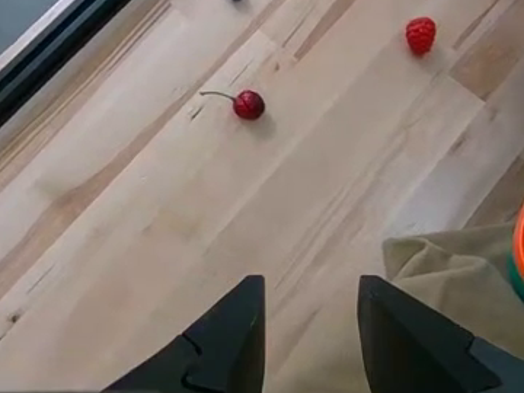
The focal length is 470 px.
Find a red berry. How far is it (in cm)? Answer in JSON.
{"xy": [421, 26], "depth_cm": 36.1}
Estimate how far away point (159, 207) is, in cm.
34.6
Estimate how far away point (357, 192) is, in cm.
35.2
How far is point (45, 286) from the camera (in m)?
0.333
